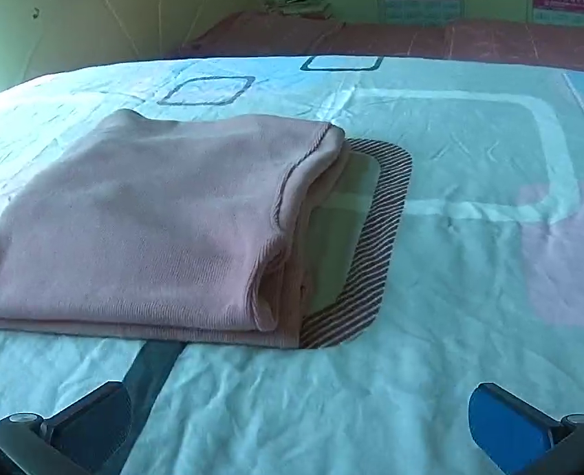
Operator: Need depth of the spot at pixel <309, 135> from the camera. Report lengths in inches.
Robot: 16.9 in.
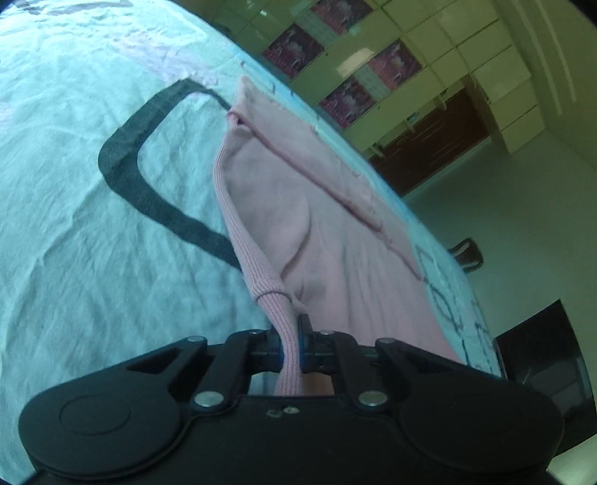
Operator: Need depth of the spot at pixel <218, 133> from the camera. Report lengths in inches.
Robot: 10.7 in.
